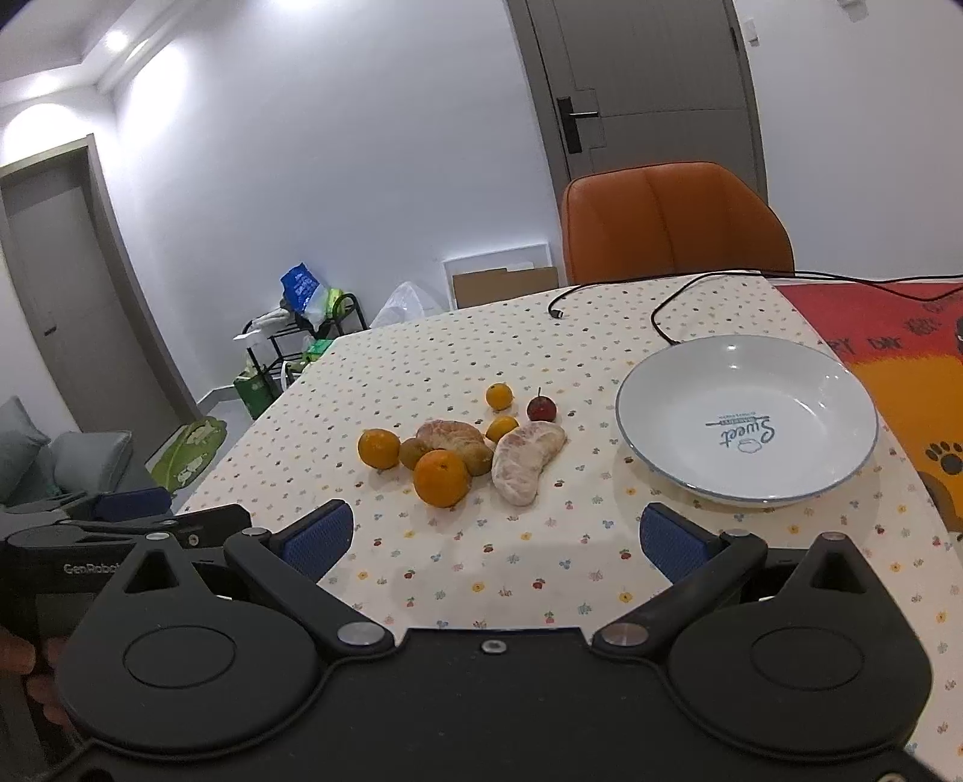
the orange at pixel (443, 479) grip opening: 4.2 cm
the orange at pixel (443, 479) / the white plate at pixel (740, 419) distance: 24.1 cm
